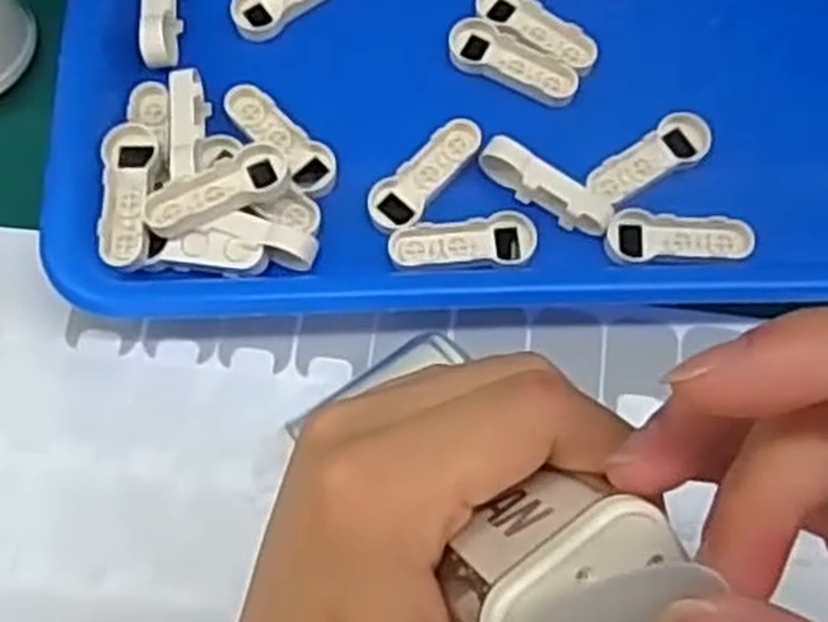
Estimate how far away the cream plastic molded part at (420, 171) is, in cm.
34.1
